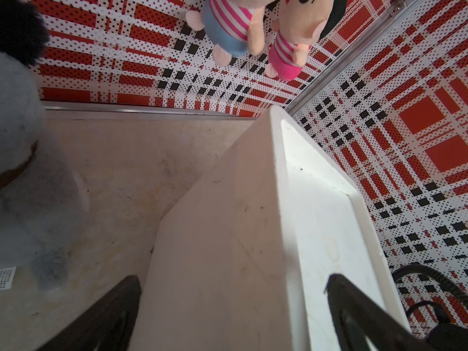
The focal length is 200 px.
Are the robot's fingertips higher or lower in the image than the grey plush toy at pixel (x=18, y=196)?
lower
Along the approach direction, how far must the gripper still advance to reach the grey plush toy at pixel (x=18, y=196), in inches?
3.5 inches
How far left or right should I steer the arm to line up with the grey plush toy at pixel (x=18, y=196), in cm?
left by 19.6 centimetres
